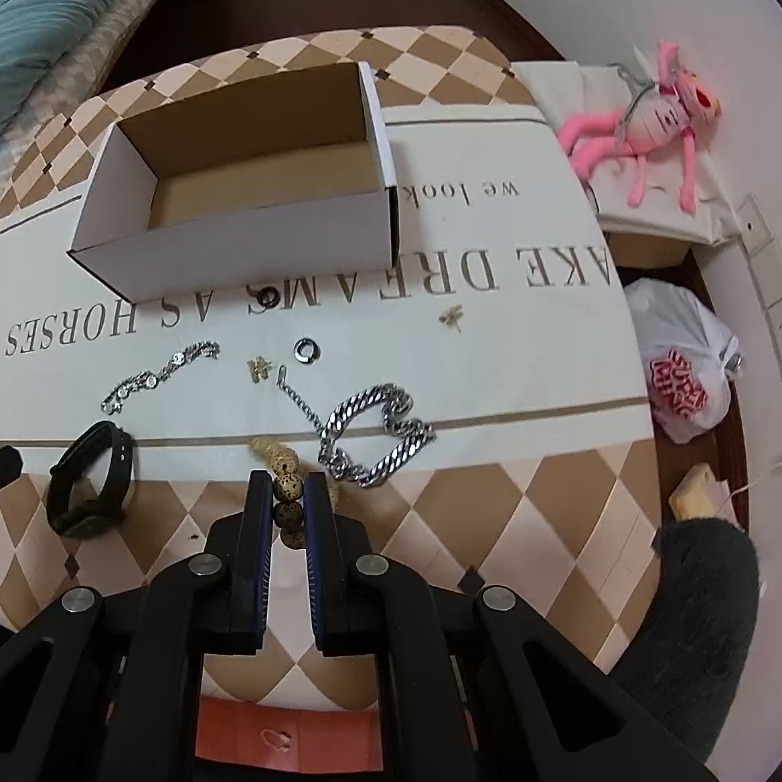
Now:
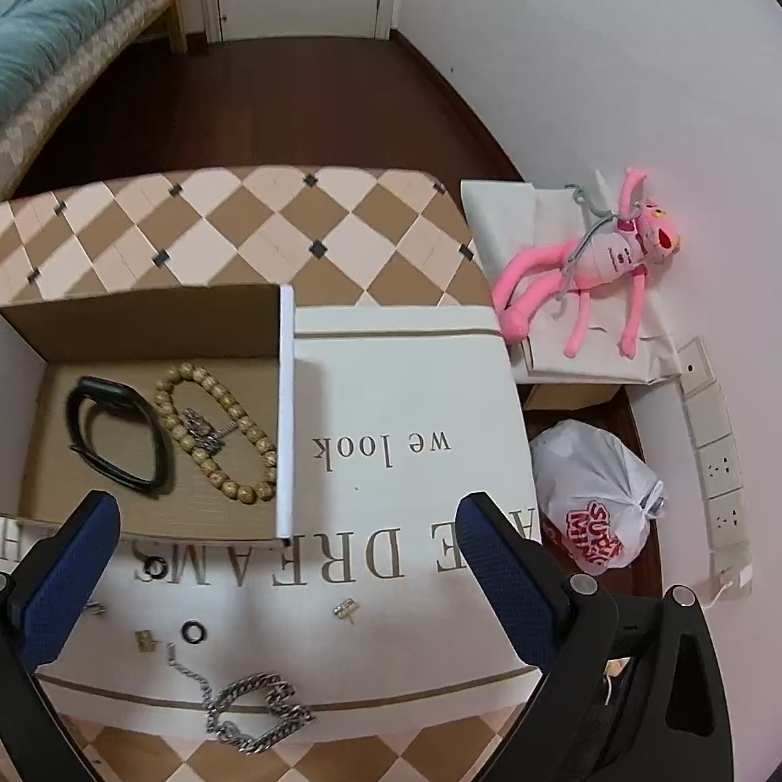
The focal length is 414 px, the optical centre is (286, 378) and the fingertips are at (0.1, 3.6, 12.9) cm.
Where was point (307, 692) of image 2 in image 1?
[423, 408]
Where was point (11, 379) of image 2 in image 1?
[129, 182]
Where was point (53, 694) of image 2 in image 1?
[151, 459]
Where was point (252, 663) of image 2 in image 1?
[365, 380]
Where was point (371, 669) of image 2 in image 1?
[483, 378]
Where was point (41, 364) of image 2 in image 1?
[152, 179]
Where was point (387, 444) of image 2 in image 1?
[465, 190]
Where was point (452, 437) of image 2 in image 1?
[519, 186]
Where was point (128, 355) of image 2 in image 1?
[229, 158]
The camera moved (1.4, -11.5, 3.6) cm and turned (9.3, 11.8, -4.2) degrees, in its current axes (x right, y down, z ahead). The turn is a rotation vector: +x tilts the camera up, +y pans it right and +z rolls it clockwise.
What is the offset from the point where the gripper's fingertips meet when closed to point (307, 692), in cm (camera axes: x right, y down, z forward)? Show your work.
Same point in image 1: (423, 408)
Lens distortion: too large to triangulate
Depth ≈ 17.3 cm
Right of the camera ≈ 1.1 cm
Down from the camera ≈ 16.7 cm
From the fingertips = (right, down, depth) - fingertips = (1.1, 16.7, 17.3) - (0.1, 3.6, 12.9) = (1.0, 13.1, 4.4) cm
Is that point where the fingertips would close? no
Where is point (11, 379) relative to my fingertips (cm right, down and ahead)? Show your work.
Same point in image 1: (129, 182)
Lens distortion: too large to triangulate
Depth ≈ 21.6 cm
Right of the camera ≈ -17.1 cm
Down from the camera ≈ 0.1 cm
From the fingertips = (right, down, depth) - fingertips = (-17.1, 0.1, 21.6) - (0.1, 3.6, 12.9) = (-17.2, -3.5, 8.7) cm
Is that point where the fingertips would close? no
